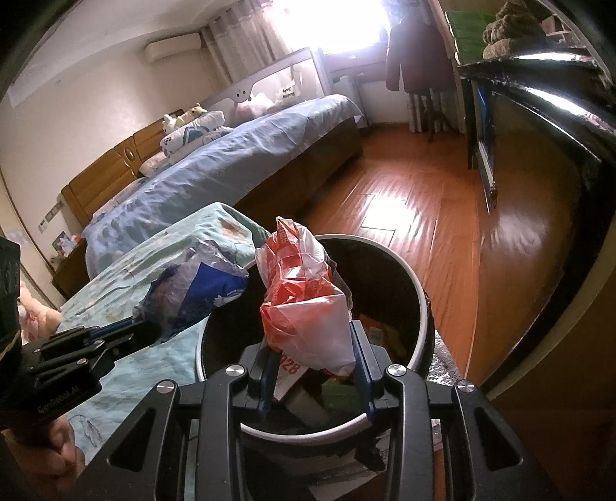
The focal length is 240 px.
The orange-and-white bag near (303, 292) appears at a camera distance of 9.9 cm.
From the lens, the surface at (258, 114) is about 170.3 cm away.
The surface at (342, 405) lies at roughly 19.1 cm from the camera.
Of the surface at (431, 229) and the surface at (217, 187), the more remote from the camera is the surface at (431, 229).
